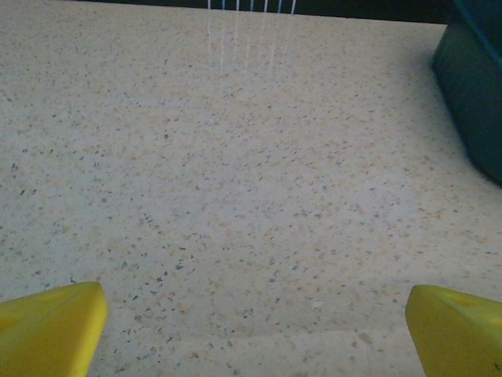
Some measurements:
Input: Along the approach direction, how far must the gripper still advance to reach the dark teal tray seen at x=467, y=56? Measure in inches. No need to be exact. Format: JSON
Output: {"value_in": 9}
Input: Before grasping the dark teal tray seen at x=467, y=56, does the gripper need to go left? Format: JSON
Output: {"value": false}
